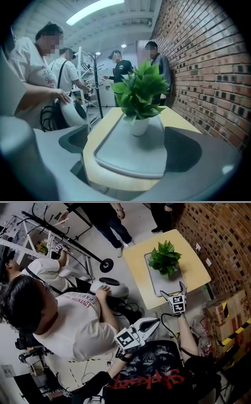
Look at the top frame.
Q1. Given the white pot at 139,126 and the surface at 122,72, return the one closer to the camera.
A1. Of the two, the white pot at 139,126 and the surface at 122,72, the one nearest the camera is the white pot at 139,126.

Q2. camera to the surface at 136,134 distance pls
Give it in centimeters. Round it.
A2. The range from the camera to the surface at 136,134 is 26 centimeters.

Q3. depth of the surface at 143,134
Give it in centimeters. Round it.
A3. The camera sees the surface at 143,134 at a depth of 27 centimeters.

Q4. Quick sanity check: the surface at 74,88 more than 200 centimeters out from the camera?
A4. no

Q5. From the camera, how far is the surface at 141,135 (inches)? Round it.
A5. From where the picture was taken, the surface at 141,135 is about 11 inches away.

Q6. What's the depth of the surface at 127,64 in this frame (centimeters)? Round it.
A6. The estimated depth of the surface at 127,64 from the camera is 105 centimeters.

